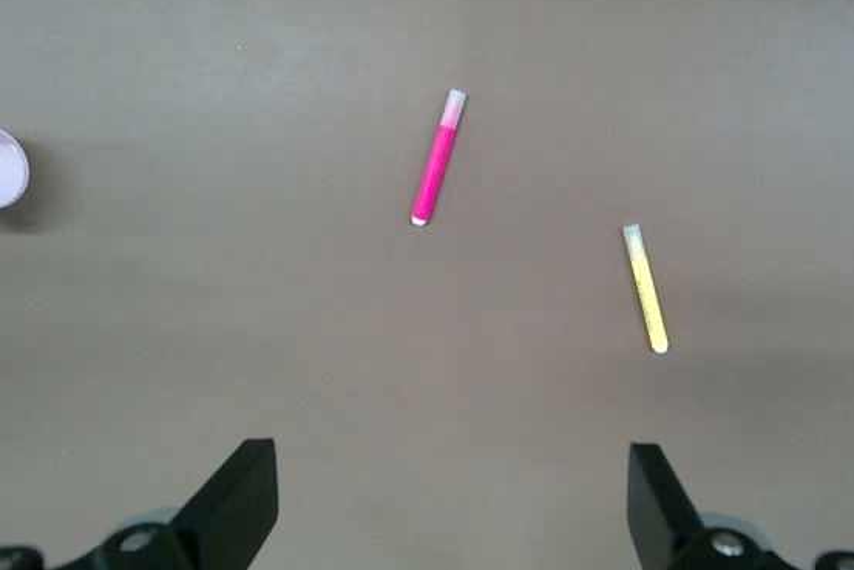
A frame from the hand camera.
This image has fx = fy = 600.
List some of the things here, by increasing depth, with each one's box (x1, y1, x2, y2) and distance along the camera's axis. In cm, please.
- pink marker: [411, 90, 466, 226]; 57.6 cm
- white round cup: [0, 130, 29, 209]; 57.6 cm
- yellow marker: [622, 224, 669, 354]; 59.6 cm

